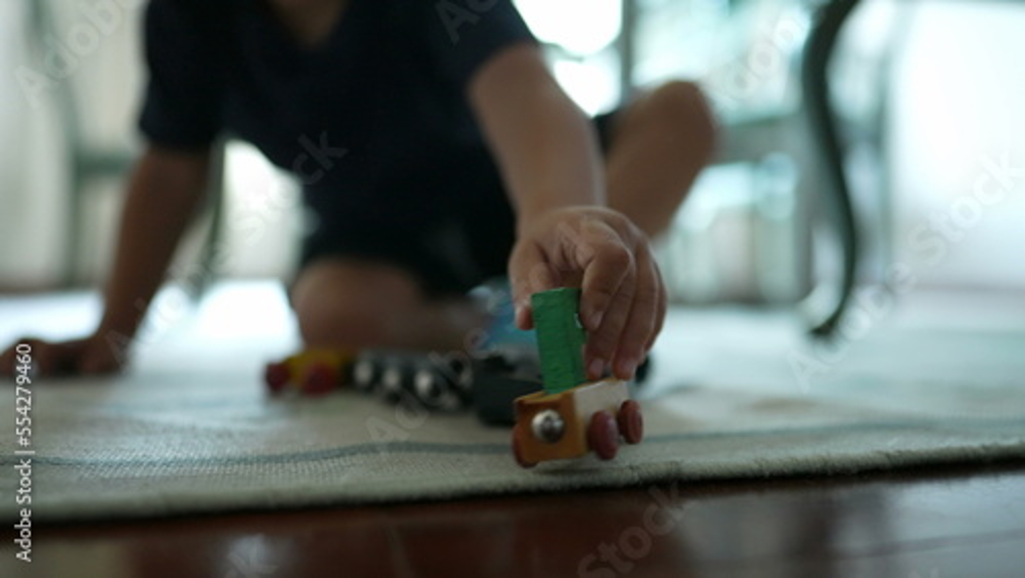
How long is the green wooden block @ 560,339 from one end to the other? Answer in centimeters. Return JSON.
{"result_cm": 3.9}
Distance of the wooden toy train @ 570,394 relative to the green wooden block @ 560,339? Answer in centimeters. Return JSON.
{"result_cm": 2.6}
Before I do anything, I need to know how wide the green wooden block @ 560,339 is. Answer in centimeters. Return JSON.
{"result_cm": 1.8}
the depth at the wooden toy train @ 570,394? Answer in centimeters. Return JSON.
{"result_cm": 50.2}
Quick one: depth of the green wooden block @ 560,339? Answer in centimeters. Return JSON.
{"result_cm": 51.7}
